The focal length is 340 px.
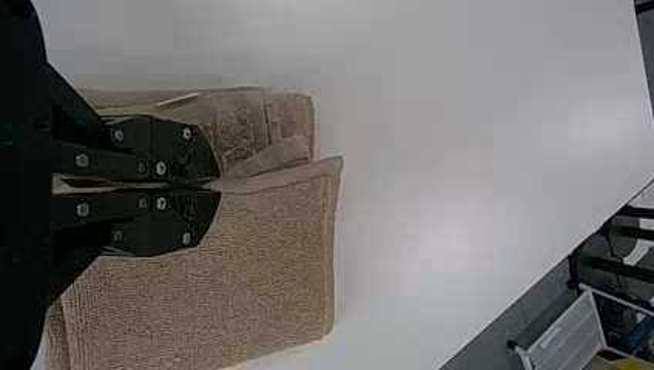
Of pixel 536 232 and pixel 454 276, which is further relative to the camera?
pixel 536 232

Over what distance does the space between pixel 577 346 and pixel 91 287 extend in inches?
87.82

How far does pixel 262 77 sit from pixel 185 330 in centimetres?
19.8

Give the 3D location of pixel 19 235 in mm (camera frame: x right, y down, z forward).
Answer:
(-98, 16, 105)

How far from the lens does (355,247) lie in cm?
32.5

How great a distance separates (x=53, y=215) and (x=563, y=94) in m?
0.527

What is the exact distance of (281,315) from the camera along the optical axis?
26.0 centimetres

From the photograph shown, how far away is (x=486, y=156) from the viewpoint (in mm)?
386

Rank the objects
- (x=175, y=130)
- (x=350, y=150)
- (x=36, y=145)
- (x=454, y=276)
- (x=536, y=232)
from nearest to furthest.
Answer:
(x=36, y=145), (x=175, y=130), (x=350, y=150), (x=454, y=276), (x=536, y=232)

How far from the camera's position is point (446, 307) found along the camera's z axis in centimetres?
37.8

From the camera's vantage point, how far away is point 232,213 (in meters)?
0.219

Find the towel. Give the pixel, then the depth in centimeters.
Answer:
(232,284), 23.3 centimeters

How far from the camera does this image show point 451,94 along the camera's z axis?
0.359 m

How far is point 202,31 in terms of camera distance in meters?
0.258

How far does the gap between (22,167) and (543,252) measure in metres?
0.516

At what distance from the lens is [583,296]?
67.66 inches

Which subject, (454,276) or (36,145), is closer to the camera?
(36,145)

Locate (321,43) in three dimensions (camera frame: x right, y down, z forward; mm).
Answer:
(-9, -124, 297)
